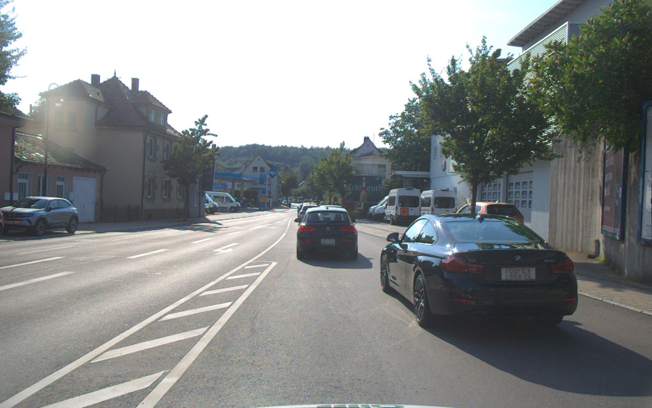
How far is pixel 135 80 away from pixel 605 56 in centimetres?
4203

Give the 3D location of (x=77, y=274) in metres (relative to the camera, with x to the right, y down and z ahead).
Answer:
(-5.30, 1.47, 11.47)

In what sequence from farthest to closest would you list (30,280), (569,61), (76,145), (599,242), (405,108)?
(405,108), (76,145), (599,242), (569,61), (30,280)

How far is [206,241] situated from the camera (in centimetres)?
2257

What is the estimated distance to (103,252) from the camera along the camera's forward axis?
16.8m

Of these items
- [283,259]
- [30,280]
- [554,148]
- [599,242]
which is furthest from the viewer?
[554,148]

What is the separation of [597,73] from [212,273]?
28.7 ft

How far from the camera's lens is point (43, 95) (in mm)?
38695

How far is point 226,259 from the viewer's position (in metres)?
15.2

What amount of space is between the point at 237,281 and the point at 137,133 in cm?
3223

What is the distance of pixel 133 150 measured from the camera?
40075 mm

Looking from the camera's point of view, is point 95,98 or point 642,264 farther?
point 95,98

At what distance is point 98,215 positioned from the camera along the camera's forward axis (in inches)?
1339

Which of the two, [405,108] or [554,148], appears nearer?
[554,148]

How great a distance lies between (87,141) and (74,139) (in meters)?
0.88

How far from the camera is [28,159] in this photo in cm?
2695

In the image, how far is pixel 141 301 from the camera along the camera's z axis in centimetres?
856

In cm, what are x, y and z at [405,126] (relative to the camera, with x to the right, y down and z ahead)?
(767, -723, 5655)

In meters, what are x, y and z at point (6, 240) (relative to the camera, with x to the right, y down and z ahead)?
(-12.24, 1.43, 20.70)

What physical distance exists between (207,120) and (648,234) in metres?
36.0

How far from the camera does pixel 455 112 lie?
18347mm

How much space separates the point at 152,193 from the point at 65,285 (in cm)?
3344
